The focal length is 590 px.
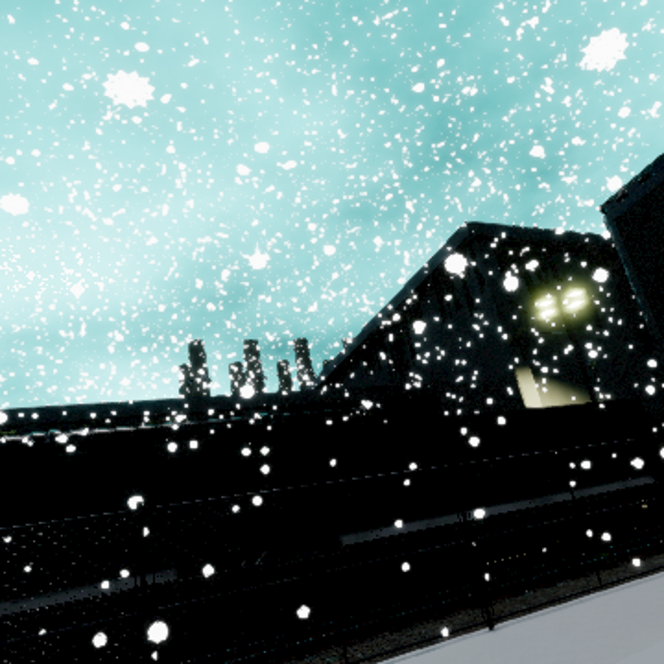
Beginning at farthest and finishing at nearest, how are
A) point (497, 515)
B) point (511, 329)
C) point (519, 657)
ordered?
1. point (511, 329)
2. point (497, 515)
3. point (519, 657)

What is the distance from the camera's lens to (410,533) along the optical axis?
13156mm

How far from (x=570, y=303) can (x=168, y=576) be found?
2000cm

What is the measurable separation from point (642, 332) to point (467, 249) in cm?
1125

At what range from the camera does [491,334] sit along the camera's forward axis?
2802 centimetres

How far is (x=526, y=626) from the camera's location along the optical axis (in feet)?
24.5

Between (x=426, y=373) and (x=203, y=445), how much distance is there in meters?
23.3

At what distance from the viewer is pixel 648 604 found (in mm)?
7748

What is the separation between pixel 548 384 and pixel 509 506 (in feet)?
47.5

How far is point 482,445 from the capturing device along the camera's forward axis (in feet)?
49.5

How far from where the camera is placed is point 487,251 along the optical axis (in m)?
29.1

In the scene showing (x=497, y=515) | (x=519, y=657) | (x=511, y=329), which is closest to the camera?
(x=519, y=657)

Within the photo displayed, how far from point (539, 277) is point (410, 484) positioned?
19932mm

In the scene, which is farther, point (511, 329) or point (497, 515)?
point (511, 329)

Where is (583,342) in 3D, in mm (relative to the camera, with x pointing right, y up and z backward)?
(13333, -591, -29657)

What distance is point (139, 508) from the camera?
22.0 feet

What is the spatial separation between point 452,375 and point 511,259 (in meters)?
7.03

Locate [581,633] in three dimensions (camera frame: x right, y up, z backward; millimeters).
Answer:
(3169, -3798, -7107)

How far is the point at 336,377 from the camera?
4577cm

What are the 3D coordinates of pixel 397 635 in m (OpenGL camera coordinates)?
(0.94, -4.14, -7.97)

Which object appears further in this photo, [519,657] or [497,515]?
[497,515]

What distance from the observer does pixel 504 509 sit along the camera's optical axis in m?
14.3
